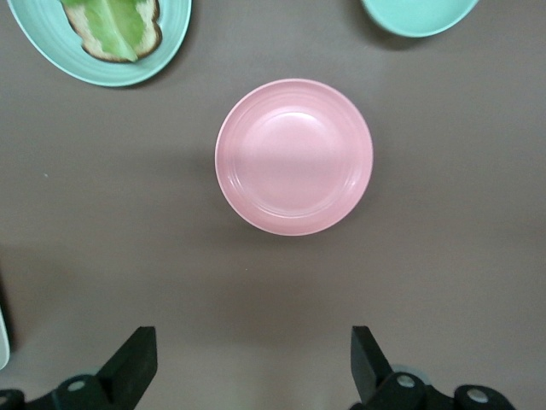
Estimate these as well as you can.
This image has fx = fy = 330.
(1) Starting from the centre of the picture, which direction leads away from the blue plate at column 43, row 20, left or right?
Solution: Right.
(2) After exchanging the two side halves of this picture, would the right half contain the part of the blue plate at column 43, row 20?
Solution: Yes.
